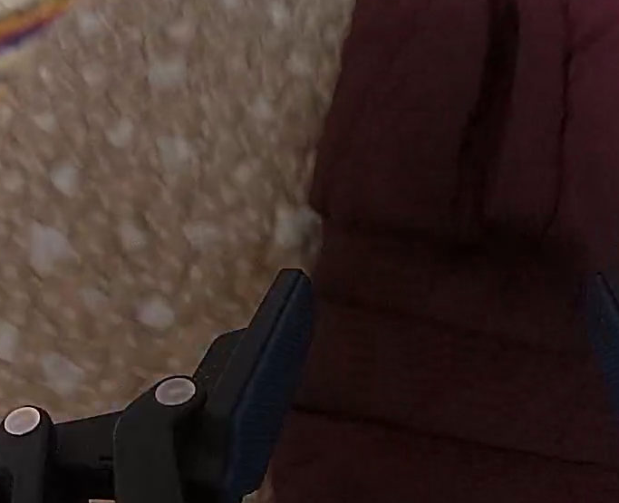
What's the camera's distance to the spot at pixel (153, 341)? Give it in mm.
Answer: 179
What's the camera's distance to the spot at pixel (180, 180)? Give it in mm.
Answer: 206
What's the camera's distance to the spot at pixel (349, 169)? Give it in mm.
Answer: 176
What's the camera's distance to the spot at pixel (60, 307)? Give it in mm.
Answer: 182
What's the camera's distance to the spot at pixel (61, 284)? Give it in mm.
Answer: 185
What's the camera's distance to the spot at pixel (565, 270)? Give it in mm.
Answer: 162
